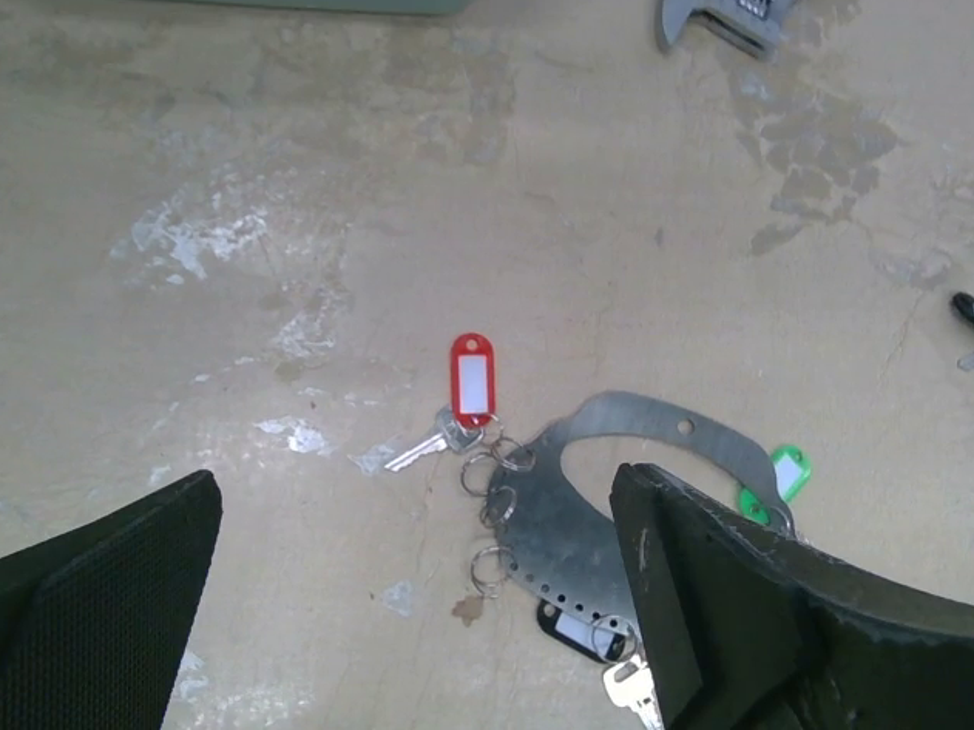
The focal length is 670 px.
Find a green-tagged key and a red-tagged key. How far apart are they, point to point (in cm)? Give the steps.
Green-tagged key: at (791, 460), depth ≈ 35.2 cm
Red-tagged key: at (473, 351), depth ≈ 34.4 cm
Offset across the image ≈ 18.0 cm
Depth offset = 35.2 − 34.4 = 0.8 cm
Straight-line distance = √(offset across the image² + depth offset²) = √(18.0² + 0.8²) = 18.0 cm
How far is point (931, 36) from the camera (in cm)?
39.1
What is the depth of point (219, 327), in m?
0.336
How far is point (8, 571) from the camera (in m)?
0.084
